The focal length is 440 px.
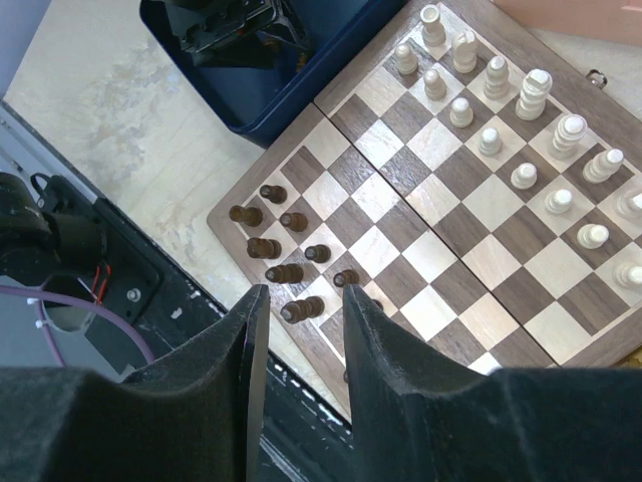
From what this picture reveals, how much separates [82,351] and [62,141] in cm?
24.7

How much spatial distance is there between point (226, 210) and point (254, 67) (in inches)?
4.98

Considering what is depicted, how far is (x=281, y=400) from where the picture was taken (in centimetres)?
38.3

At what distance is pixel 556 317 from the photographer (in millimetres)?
293

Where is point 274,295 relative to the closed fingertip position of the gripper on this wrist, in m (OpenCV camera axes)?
(-0.034, 0.029, 0.219)

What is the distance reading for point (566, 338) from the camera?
290 millimetres

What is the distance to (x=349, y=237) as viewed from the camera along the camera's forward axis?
347mm

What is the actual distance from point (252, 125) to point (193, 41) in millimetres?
73

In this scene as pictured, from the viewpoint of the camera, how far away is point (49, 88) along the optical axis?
1.706 ft

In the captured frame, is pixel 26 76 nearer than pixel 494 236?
No

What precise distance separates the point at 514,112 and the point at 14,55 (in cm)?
61.3

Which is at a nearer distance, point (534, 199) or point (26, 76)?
point (534, 199)

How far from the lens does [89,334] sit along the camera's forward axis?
1.515ft

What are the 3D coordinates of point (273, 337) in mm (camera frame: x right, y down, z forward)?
(-43, 88, 393)

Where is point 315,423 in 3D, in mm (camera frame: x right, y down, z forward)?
(-5, 156, 370)

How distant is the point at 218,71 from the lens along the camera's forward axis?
0.429 m

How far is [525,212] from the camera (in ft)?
0.998

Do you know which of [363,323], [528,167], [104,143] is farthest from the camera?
[104,143]

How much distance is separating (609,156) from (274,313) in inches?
10.27

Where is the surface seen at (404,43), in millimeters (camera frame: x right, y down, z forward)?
(62, -146, 326)

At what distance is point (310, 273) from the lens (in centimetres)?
35.8

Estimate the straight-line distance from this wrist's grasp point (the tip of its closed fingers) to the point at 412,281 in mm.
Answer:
194

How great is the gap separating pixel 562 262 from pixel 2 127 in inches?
25.22

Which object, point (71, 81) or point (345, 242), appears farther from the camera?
point (71, 81)

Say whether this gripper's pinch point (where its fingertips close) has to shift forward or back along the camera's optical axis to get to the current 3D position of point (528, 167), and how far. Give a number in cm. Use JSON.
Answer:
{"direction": "forward", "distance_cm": 13.2}

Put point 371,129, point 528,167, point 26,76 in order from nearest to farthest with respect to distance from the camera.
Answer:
point 528,167 < point 371,129 < point 26,76

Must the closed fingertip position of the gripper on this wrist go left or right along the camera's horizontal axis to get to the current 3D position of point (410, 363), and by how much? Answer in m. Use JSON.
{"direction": "right", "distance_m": 0.022}
